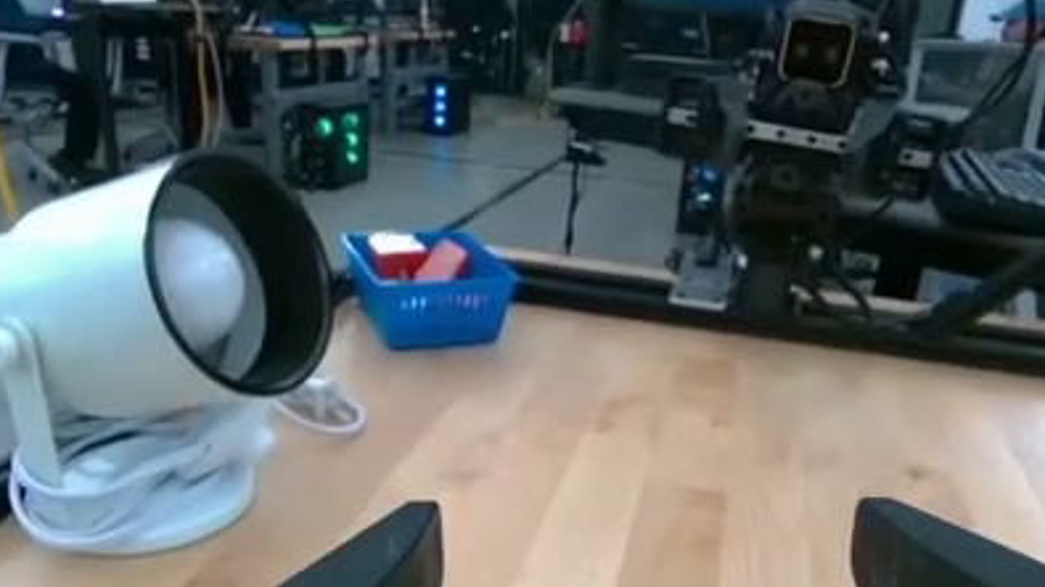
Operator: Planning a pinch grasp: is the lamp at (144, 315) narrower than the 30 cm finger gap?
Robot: yes
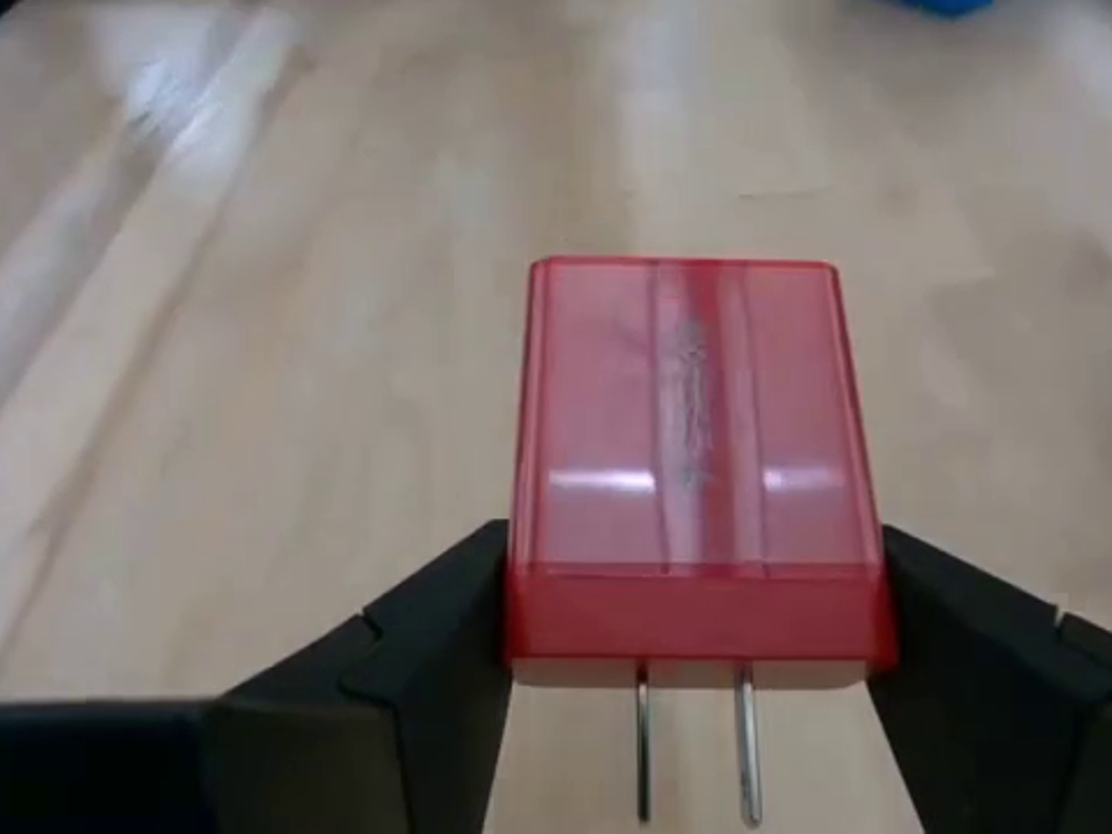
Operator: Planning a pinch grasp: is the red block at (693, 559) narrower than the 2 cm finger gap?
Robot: no
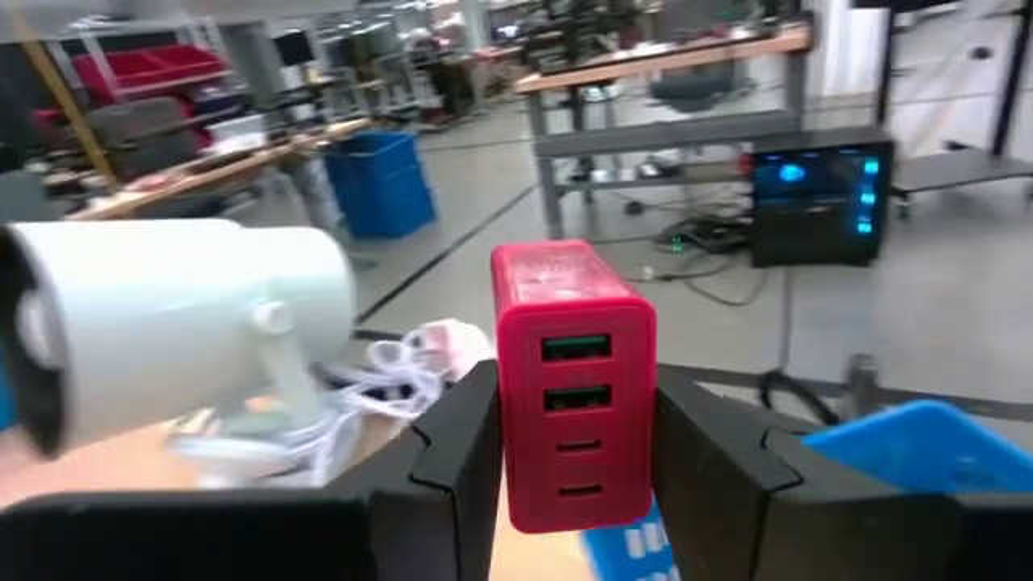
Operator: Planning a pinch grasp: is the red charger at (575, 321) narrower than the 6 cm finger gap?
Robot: yes
